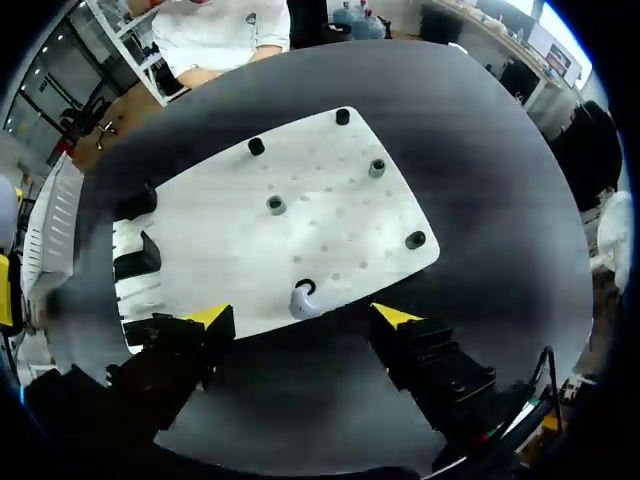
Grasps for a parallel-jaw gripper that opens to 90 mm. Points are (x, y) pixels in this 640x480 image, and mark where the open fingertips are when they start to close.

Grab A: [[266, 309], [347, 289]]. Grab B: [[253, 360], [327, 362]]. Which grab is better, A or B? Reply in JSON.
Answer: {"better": "A", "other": "misses"}

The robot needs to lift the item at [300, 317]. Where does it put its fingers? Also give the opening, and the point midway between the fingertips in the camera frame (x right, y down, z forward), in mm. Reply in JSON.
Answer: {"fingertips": [[272, 310], [344, 297]], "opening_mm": 47, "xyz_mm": [0, 45, 127]}

